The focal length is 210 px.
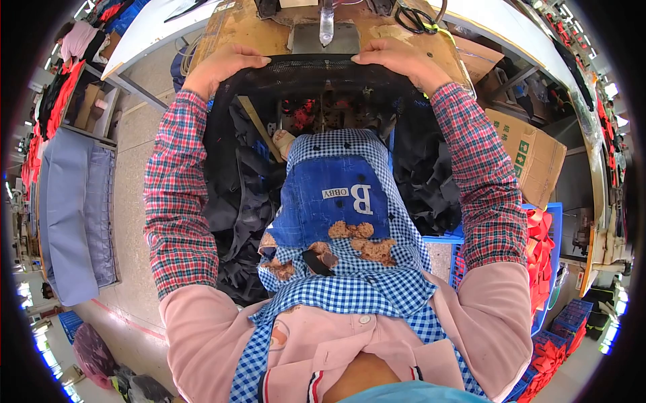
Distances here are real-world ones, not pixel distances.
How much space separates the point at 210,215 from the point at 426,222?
871 millimetres

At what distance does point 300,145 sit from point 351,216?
0.192m

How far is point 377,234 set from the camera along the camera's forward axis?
0.430m

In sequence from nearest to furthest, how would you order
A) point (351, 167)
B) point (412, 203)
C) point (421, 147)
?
point (351, 167) < point (421, 147) < point (412, 203)

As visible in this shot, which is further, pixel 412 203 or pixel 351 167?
pixel 412 203

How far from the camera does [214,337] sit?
0.157 metres

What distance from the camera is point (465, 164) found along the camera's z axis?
24.5cm

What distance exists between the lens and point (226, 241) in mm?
824

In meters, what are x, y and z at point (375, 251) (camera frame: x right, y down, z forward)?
(0.104, 0.095, 0.399)

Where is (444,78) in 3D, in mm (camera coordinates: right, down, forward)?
(168, -175, 211)

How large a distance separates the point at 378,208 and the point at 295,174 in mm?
186

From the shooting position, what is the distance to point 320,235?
0.441 meters

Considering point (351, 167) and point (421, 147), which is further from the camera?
point (421, 147)

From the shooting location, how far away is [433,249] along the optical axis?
1.029m

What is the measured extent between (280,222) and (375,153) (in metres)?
0.256

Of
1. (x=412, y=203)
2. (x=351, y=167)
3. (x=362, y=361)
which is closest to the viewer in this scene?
(x=362, y=361)

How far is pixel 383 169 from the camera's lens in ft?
1.433

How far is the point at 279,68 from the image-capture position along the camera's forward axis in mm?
287

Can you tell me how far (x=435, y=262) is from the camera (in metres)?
1.031

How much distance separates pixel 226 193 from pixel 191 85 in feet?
1.880

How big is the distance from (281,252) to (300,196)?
133mm

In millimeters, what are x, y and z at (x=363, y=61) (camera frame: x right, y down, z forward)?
(63, -224, 263)
